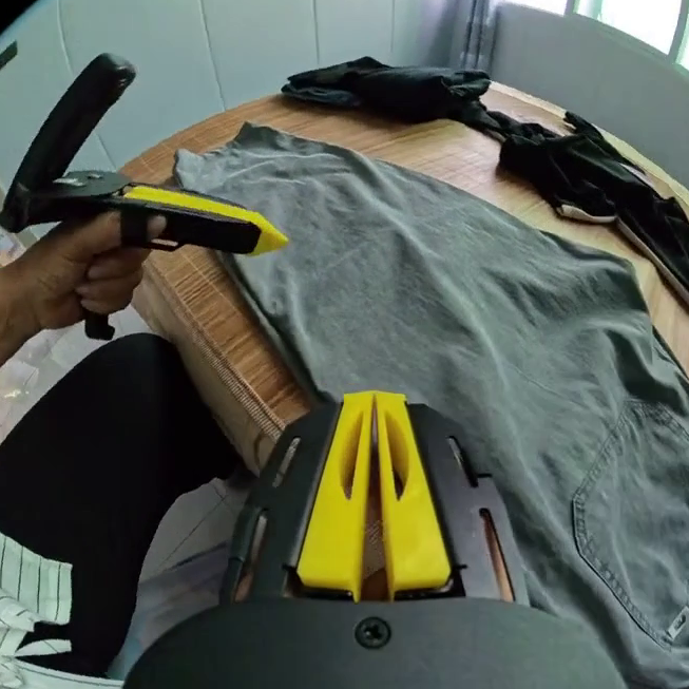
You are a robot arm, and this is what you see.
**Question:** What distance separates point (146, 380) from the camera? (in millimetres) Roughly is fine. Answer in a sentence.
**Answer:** The depth is 292mm.

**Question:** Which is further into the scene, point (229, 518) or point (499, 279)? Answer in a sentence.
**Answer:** Point (229, 518) is farther.

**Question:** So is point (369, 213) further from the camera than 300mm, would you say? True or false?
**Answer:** true

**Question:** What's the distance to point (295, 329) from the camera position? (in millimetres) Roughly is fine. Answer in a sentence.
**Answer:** That's 275mm.

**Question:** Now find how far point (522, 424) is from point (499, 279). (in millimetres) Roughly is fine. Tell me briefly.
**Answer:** Roughly 174mm in a straight line.

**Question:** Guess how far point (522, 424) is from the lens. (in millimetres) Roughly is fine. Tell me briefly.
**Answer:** Roughly 213mm from the viewpoint.

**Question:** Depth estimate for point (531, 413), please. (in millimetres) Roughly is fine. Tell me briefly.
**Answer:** 218mm from the camera.

